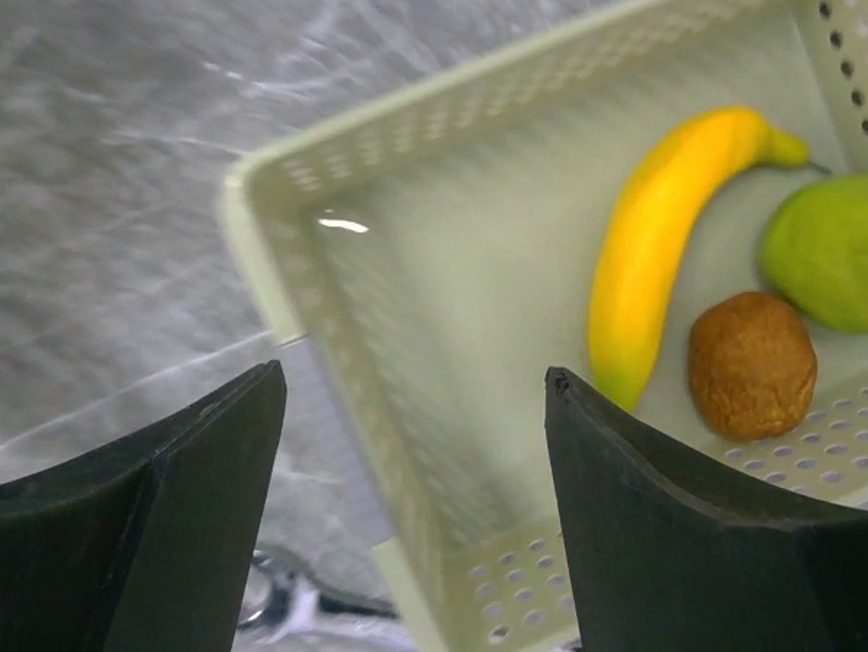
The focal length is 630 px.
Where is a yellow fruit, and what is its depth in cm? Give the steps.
Position in the image: (727, 140)
Edge pixels: (589, 352), (760, 113)
Apparent span = sqrt((760 - 589)^2 + (352 - 113)^2) = 294 px
Actual span: about 13.4 cm
Distance = focal length * actual span / apparent span = 630 * 13.4 / 294 = 28.7 cm
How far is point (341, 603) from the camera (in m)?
0.311
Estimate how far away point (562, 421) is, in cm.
12.8
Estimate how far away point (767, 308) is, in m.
0.281
